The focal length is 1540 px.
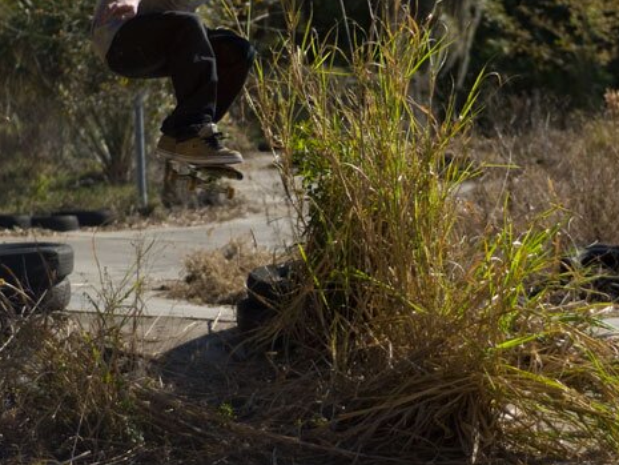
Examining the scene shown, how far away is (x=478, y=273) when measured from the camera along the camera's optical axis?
7.45m

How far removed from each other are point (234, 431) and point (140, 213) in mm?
10352

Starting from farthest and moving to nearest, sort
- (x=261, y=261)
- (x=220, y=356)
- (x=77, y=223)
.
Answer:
1. (x=77, y=223)
2. (x=261, y=261)
3. (x=220, y=356)

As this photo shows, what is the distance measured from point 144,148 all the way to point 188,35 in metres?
10.3

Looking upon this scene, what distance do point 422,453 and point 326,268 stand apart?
1227mm

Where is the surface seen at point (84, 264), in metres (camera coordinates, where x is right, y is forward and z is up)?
(-1.84, 12.72, -0.26)

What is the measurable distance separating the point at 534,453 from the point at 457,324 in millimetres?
699

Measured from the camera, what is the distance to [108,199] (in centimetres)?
1834

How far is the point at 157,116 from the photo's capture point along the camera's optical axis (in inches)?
747

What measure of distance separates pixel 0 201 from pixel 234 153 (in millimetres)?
10505

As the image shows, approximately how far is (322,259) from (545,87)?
19.9 m

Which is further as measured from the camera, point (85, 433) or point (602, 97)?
point (602, 97)

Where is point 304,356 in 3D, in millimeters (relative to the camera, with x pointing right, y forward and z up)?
(-27, 7887, -634)

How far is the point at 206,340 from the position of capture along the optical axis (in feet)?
28.6

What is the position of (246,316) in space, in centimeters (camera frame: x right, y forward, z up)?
(-34, 843, -46)

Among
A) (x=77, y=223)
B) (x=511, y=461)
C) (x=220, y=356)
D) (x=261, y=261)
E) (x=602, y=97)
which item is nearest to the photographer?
(x=511, y=461)

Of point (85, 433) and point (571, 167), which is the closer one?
point (85, 433)

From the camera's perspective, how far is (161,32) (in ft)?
25.9

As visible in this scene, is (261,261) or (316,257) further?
(261,261)

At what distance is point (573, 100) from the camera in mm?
26411

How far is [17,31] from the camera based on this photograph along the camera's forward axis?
18589 mm

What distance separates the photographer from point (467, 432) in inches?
279

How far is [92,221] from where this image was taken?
54.8 feet
